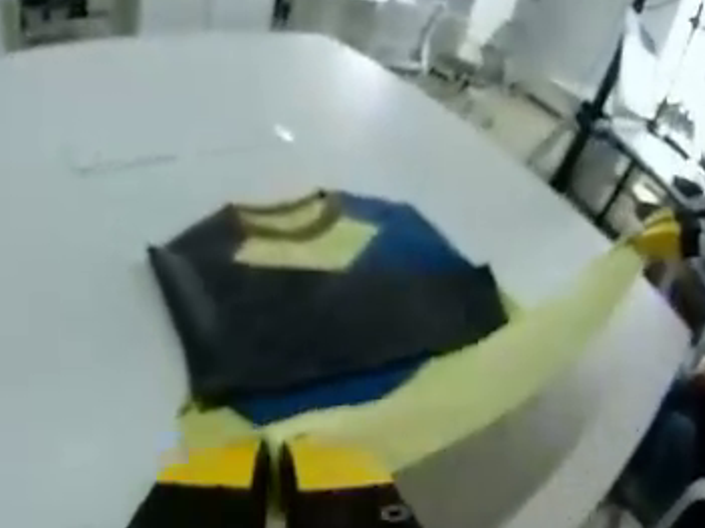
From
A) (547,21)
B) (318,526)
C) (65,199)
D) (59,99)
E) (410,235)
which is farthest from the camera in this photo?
(547,21)

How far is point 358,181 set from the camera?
54.9 centimetres

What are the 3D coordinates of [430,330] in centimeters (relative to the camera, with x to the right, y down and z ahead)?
(7.2, 5.9, 38.3)

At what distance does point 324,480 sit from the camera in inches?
3.61

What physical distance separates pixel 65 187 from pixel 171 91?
31.4 cm

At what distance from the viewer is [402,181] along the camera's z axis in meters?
0.58

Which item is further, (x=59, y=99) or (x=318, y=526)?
(x=59, y=99)

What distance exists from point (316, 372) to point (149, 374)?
0.12 metres

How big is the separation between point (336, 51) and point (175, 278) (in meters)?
0.90

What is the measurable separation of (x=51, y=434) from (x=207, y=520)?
23.2cm

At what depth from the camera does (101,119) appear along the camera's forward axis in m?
0.51

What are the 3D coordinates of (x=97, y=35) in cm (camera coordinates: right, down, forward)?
(-215.4, -206.7, 288.1)

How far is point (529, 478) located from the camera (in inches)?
11.85

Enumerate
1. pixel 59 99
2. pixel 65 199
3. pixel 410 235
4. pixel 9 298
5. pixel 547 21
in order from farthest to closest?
pixel 547 21, pixel 59 99, pixel 410 235, pixel 65 199, pixel 9 298

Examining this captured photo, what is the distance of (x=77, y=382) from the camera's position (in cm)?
25.1

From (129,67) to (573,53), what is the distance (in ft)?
15.30

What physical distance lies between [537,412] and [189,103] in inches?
24.69

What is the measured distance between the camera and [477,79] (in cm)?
325.1

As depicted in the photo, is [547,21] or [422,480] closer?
[422,480]

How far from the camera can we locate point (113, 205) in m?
0.39

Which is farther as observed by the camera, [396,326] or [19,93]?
[19,93]

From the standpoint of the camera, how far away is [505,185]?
2.217ft

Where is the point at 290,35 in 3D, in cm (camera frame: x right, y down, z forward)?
(-15.0, -63.8, 106.2)
